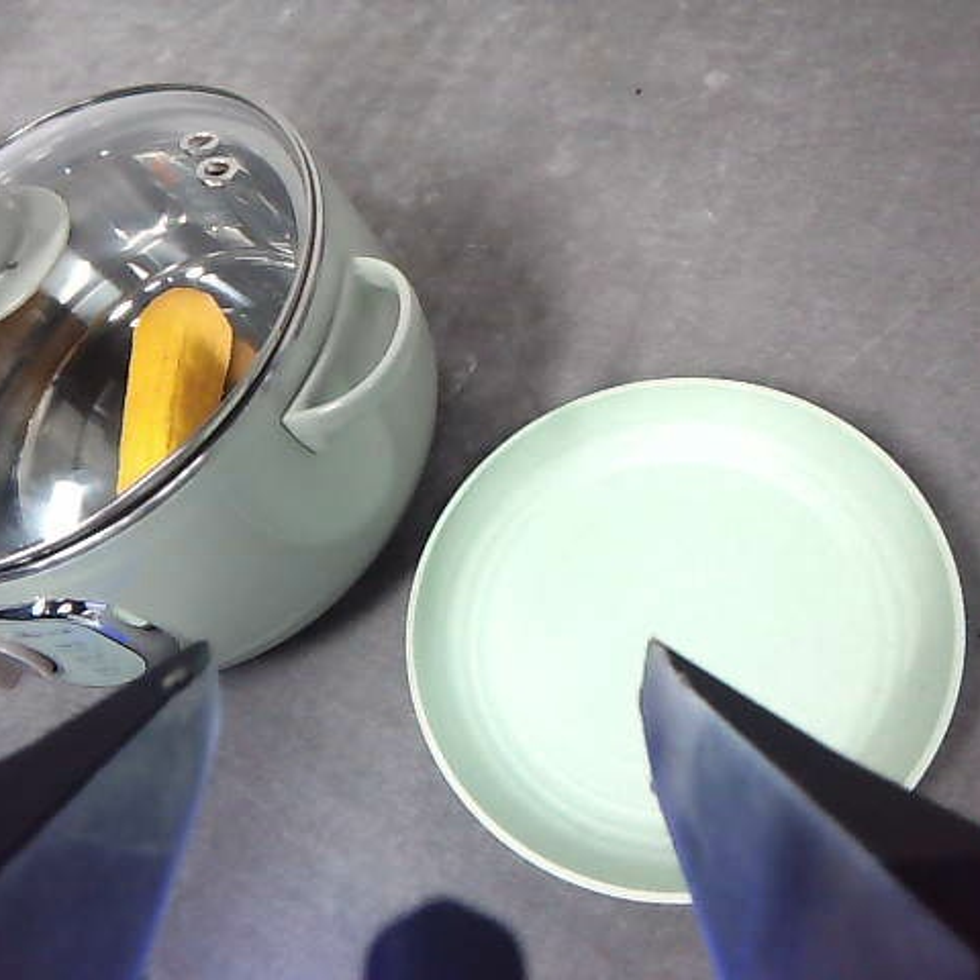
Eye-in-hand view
distance gripper fingertips→the plate at x=680, y=623 (metres)? Leave out the unit.
0.25
remaining end effector advance to the corn at x=172, y=376 (metres)? Leave out the unit.
0.28
Relative to the gripper, how far over to the left or right is the corn at x=172, y=376 (metres)?
left: 0.11
